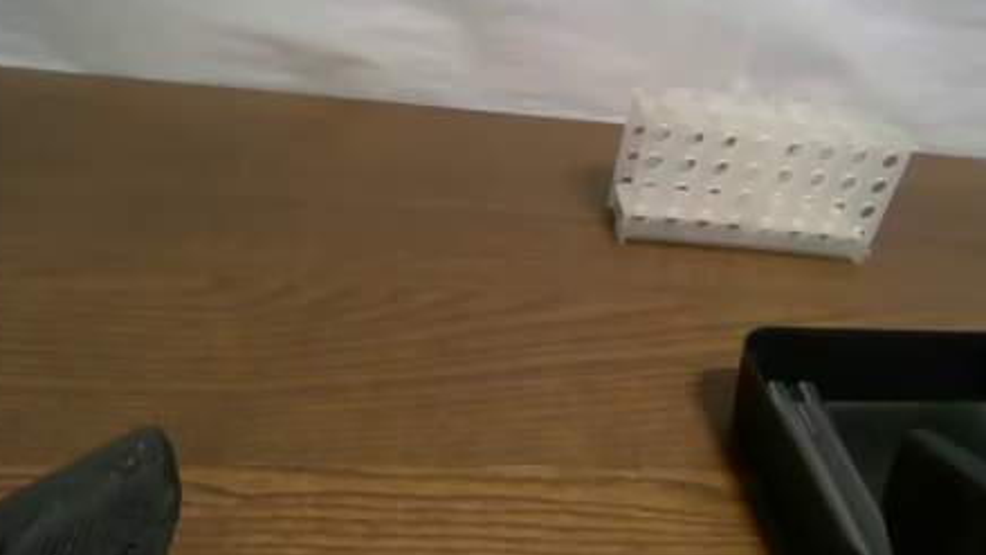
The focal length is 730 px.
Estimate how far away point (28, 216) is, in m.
0.420
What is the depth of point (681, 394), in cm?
37.3
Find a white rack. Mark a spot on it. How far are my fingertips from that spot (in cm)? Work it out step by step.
Where the fingertips would meet: at (527, 475), depth: about 9.6 cm
White rack: at (758, 174), depth: about 48.9 cm
Forward = object depth - fingertip depth = 48.9 - 9.6 = 39.3 cm
Right of the fingertips: about 15.6 cm
Down from the fingertips: about -5.7 cm
Distance = sqrt(forward^2 + right^2 + down^2) = sqrt(39.3^2 + 15.6^2 + (-5.7)^2) = 42.7 cm
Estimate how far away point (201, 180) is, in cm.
48.3
